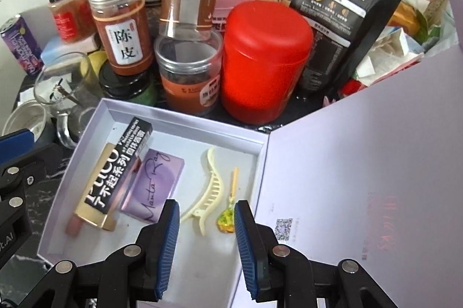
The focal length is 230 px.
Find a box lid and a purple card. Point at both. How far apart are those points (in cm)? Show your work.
Box lid: pixel (380, 171), depth ≈ 12.0 cm
Purple card: pixel (155, 185), depth ≈ 27.2 cm
Offset across the image ≈ 17.8 cm
Depth offset = 27.2 − 12.0 = 15.2 cm
Distance = √(offset across the image² + depth offset²) = √(17.8² + 15.2²) = 23.4 cm
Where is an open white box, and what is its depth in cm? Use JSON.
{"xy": [91, 129], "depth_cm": 27.4}
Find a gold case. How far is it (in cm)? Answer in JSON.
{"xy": [92, 212], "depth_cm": 23.4}
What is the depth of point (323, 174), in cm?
16.5
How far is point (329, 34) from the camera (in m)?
0.240
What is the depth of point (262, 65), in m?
0.229
